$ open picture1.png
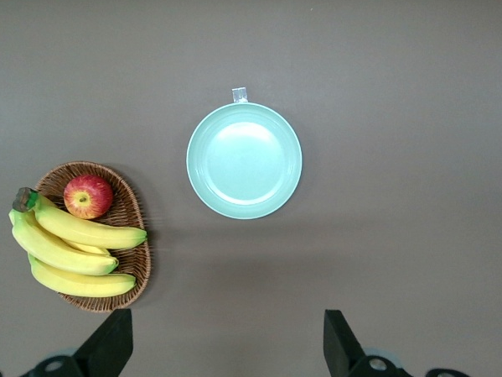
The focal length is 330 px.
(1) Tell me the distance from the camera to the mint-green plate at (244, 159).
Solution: 570 mm
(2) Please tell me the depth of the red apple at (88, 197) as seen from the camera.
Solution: 532 mm
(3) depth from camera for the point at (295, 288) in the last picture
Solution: 599 mm
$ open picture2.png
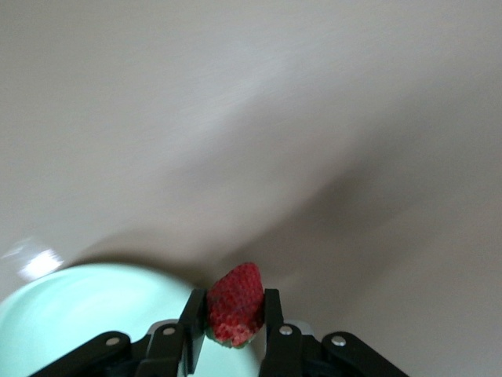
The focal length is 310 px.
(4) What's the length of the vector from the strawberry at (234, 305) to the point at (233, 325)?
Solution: 8 mm
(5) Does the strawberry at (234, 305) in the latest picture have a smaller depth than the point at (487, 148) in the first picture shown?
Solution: yes
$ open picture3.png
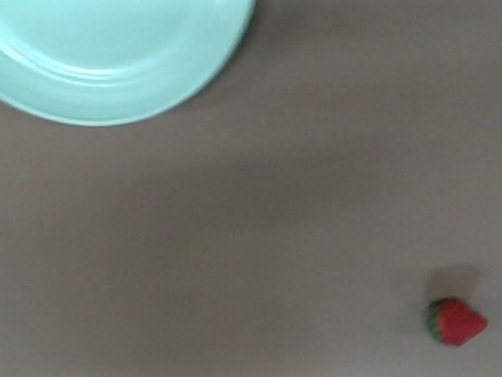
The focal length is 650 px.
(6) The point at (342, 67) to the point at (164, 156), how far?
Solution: 127 mm
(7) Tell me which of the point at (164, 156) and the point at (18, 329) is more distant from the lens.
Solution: the point at (18, 329)
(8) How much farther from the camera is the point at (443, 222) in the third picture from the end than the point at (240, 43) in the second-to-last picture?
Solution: 391 mm
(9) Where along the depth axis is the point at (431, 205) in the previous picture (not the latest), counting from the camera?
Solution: 193 mm
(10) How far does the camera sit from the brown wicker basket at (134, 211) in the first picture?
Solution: 571 mm
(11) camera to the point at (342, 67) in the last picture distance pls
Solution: 386 mm
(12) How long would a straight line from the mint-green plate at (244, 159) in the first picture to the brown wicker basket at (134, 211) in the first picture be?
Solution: 213 mm
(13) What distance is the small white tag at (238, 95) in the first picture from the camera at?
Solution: 565 mm
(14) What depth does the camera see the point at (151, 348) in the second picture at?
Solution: 105 mm
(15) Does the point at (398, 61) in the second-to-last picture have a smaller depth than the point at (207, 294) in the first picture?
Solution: yes
